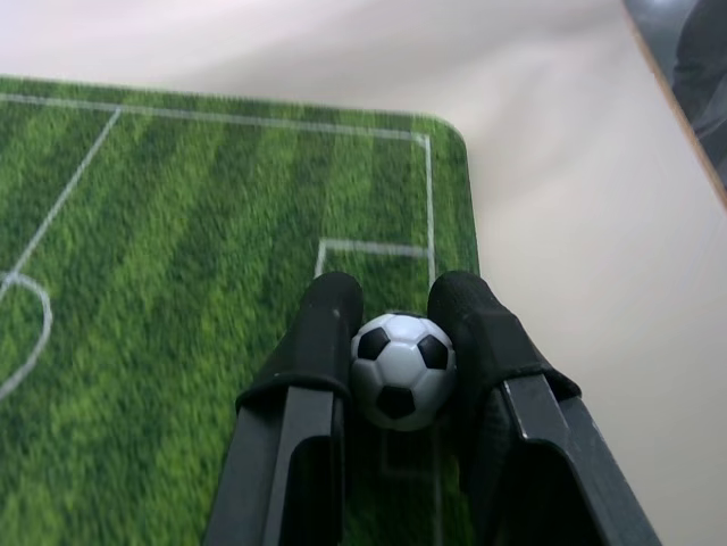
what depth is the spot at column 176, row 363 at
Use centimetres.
9.7 centimeters

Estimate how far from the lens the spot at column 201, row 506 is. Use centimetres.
8.0 centimeters

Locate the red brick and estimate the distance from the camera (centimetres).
This image doesn't seem to have a red brick in it.

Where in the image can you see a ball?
column 400, row 370

